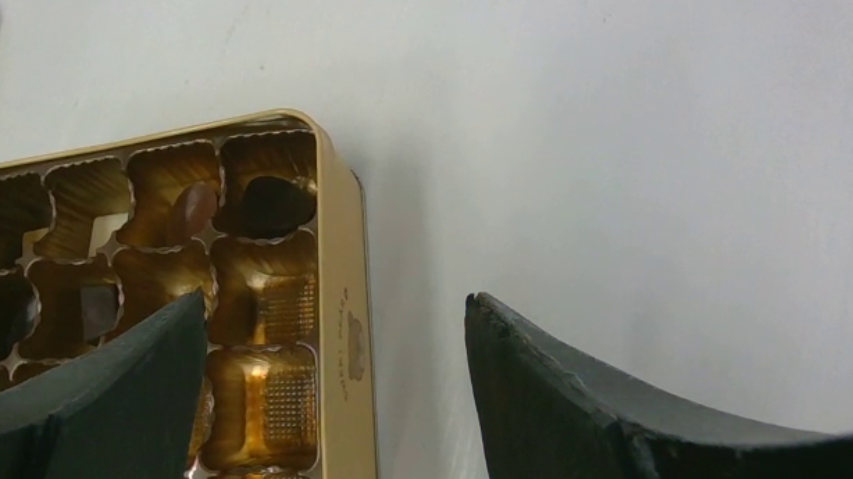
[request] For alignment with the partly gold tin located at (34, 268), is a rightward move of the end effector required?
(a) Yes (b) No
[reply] (b)
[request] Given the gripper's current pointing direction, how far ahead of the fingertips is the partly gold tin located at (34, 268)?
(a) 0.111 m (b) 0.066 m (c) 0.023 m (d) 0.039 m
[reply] (b)
